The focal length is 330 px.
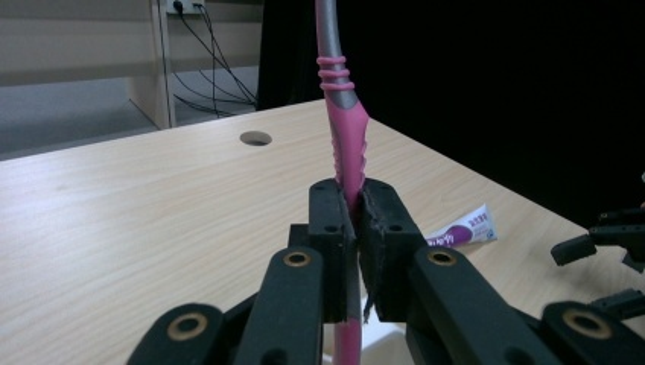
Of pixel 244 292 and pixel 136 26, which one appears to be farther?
pixel 136 26

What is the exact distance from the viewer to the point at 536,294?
1.112 feet

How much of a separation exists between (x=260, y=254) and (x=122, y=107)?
72.52 inches

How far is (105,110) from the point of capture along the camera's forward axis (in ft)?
5.670

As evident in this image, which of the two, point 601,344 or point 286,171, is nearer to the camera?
point 601,344

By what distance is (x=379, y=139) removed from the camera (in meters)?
0.587

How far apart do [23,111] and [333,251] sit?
6.962 ft

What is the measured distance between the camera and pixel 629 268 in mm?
402

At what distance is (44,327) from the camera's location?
232 mm

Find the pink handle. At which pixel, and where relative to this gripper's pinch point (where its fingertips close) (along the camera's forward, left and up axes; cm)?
(347,152), offset (-2.2, 0.3, 1.6)

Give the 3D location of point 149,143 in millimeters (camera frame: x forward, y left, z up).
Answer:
(453, 238, 54)

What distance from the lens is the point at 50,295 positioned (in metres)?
0.253

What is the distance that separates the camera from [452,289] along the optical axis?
6.0 cm

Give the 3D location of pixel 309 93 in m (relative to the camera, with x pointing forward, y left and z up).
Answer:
(1.193, 0.047, 0.322)

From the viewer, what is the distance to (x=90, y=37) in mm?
1238

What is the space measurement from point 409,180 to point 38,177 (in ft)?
1.507

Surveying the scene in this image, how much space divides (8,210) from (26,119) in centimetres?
167.2

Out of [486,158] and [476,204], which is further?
[486,158]
